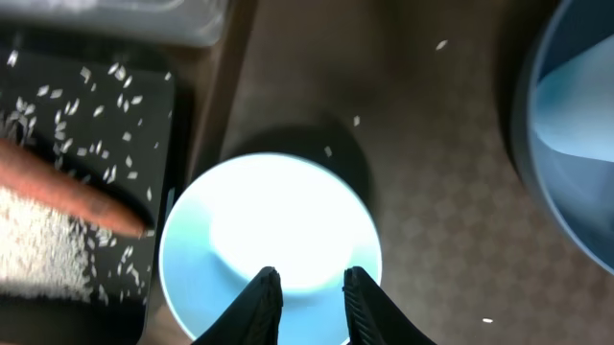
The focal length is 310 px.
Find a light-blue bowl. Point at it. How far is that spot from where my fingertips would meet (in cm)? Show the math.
Where the fingertips would meet: pixel (306, 283), depth ≈ 9.5 cm
Light-blue bowl: pixel (261, 183), depth ≈ 19.8 cm
Ahead = object depth - fingertip depth = 19.8 - 9.5 = 10.3 cm
Right of the fingertips ≈ -2.9 cm
Down from the fingertips ≈ -2.7 cm
Distance = √(ahead² + right² + down²) = √(10.3² + (-2.9)² + (-2.7)²) = 11.0 cm
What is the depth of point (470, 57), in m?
0.201
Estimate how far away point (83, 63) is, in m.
0.207
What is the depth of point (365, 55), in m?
0.203
